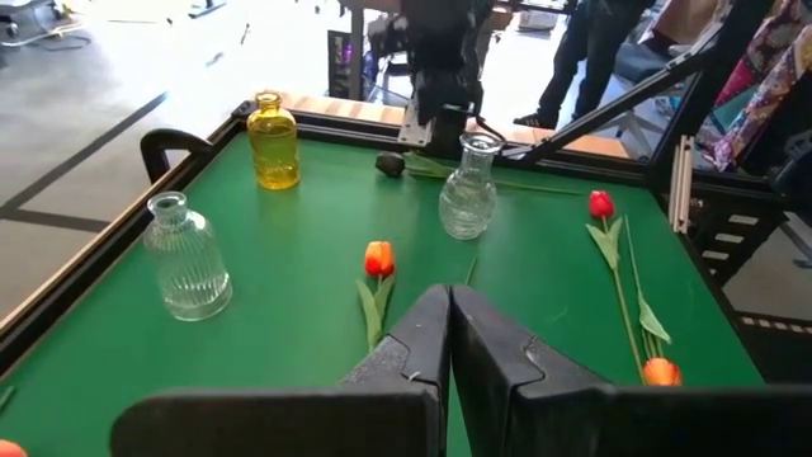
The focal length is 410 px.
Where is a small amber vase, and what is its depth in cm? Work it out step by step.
Position in the image: (272, 125)
Endpoints: (268, 91), (277, 189)
Apparent size = sqrt((277 - 268)^2 + (189 - 91)^2) = 98 px
Real size: about 13.3 cm
Depth = focal length * real size / apparent size = 410 * 13.3 / 98 = 55.6 cm
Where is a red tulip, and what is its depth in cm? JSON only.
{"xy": [661, 372], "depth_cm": 38.8}
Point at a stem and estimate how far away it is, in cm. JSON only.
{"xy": [618, 286], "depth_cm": 51.0}
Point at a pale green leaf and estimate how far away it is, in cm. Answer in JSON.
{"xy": [602, 239], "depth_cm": 56.9}
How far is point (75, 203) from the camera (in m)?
1.726
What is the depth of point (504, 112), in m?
2.768
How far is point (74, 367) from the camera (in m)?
0.362
